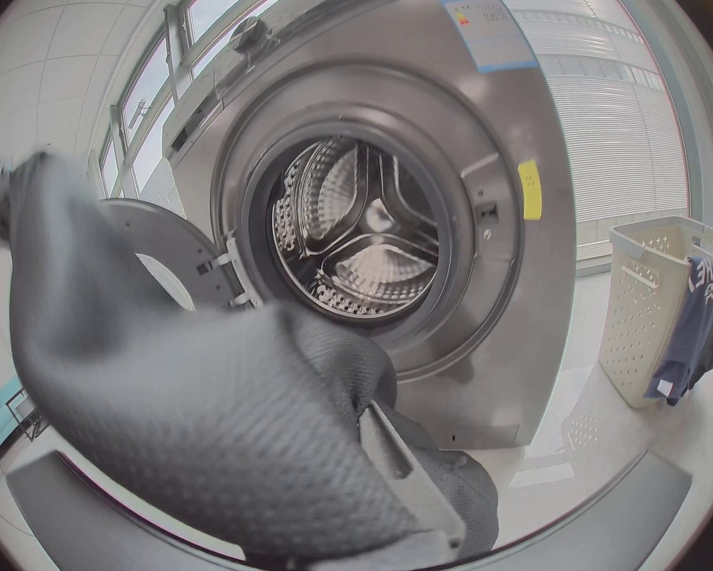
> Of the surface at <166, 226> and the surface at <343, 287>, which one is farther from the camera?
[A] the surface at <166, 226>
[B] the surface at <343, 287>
[B] the surface at <343, 287>
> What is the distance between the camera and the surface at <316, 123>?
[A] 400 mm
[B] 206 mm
[B] 206 mm
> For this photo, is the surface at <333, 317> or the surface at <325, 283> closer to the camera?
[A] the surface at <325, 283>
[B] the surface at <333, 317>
[B] the surface at <333, 317>
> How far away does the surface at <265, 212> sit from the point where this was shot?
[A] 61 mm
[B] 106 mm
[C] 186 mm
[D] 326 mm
[D] 326 mm
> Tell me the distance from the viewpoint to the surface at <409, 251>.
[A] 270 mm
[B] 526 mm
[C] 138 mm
[B] 526 mm
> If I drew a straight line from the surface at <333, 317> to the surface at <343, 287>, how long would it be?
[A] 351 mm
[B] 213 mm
[B] 213 mm
